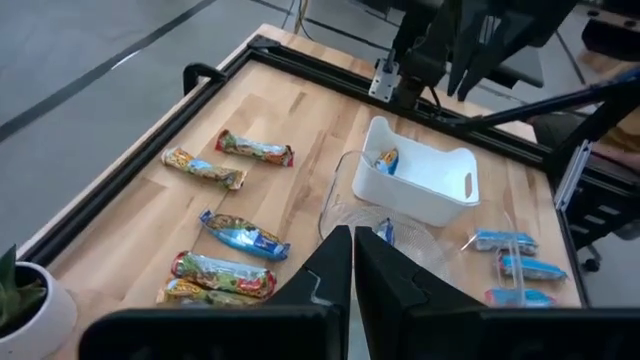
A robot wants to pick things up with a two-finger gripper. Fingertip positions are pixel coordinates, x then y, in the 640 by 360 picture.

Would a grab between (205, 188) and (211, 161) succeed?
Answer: Yes

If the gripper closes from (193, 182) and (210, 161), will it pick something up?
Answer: Yes

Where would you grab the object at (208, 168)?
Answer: [[184, 186], [208, 154]]

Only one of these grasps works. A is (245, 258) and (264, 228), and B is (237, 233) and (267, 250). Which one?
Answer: A

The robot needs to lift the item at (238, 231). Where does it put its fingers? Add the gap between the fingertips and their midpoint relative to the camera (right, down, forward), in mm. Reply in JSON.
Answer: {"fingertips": [[238, 258], [258, 221]], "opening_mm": 63, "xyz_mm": [-102, 78, 447]}

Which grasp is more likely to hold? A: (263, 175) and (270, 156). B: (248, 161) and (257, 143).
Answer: B

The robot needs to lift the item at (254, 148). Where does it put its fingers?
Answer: [[244, 167], [261, 138]]

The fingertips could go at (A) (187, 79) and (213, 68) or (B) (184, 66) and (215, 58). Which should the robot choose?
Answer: A

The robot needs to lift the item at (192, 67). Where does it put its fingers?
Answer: [[197, 78], [228, 70]]

